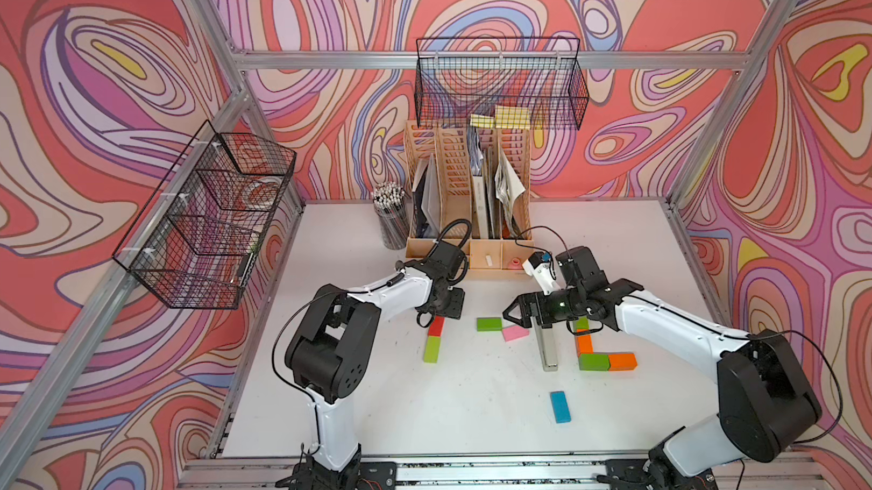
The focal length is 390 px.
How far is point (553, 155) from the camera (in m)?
1.158
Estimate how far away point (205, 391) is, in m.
0.836
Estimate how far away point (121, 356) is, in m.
0.649
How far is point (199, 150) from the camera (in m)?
0.791
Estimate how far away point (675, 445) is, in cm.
62.8
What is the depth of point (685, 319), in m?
0.544
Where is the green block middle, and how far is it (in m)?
(483, 323), 0.959 m
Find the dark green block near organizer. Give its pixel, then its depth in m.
(587, 362), 0.902 m
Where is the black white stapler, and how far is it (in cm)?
(547, 336), 90.6 cm
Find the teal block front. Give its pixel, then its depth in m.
(560, 408), 0.832 m
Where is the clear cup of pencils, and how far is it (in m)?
(391, 203), 0.975 m
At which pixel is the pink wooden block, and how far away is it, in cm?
(510, 334), 94.0 cm
